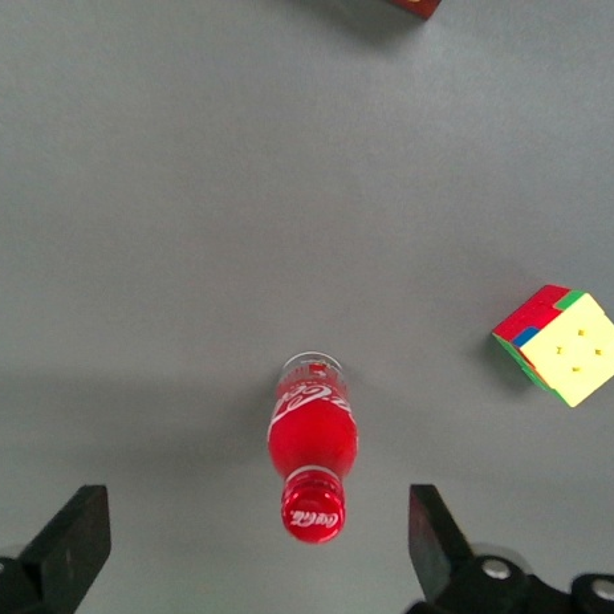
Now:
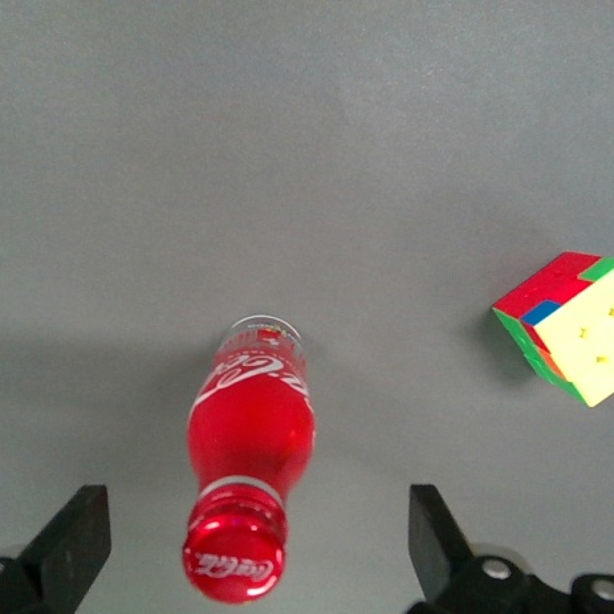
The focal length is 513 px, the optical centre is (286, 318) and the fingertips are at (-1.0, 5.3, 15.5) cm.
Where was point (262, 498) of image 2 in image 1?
[328, 478]
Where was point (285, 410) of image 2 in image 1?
[336, 423]
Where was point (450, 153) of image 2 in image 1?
[447, 216]
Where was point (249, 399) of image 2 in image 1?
[311, 417]
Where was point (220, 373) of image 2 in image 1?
[287, 400]
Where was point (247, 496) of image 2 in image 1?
[318, 476]
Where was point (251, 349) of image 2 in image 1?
[306, 380]
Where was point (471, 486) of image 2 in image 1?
[486, 476]
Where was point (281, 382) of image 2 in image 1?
[331, 403]
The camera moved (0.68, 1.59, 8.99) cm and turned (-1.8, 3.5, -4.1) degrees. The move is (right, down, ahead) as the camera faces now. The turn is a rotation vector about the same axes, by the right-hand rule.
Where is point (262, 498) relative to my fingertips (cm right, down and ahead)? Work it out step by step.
Same point in image 1: (328, 478)
Lens distortion: small
Without the rotation = (328, 478) rotated by (1.8, -3.5, 4.1) degrees = (286, 462)
Disparity in y = 462 - 498 = -36 px
Pixels from centre = 462 - 318 = 144 px
Depth = (focal length · move down - pixels from centre · move ahead) / disparity = (513 · 1.59 - 144 · 8.99) / (-36) = (815.67 - 1294.56) / (-36) = -478.89 / (-36) = 13.3 cm
Right of the camera = (x - centre x) · depth / focal length = (262 - 286) · 13.3 / 513 = -0.6 cm
Down from the camera = (y - centre y) · depth / focal length = (498 - 318) · 13.3 / 513 = 4.7 cm
Offset = (right, down, depth) - fingertips = (-0.6, 4.7, 13.3) - (-1.0, 5.3, 15.5) = (0.4, -0.6, -2.2) cm
Between the fingers? yes
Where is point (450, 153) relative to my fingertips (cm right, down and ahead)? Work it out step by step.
Same point in image 1: (447, 216)
Lens distortion: small
Without the rotation = (447, 216) rotated by (1.8, -3.5, 4.1) degrees = (421, 212)
Disparity in y = 212 - 153 = 59 px
Pixels from centre = 212 - 318 = -106 px
Depth = (focal length · move down - pixels from centre · move ahead) / disparity = (513 · 1.59 - (-106) · 8.99) / 59 = (815.67 - (-952.94)) / 59 = 1768.61 / 59 = 30.0 cm
Right of the camera ≈ 9.7 cm
Down from the camera ≈ -9.8 cm
Offset = (right, down, depth) - fingertips = (9.7, -9.8, 30.0) - (-1.0, 5.3, 15.5) = (10.7, -15.1, 14.5) cm
Between the fingers? no
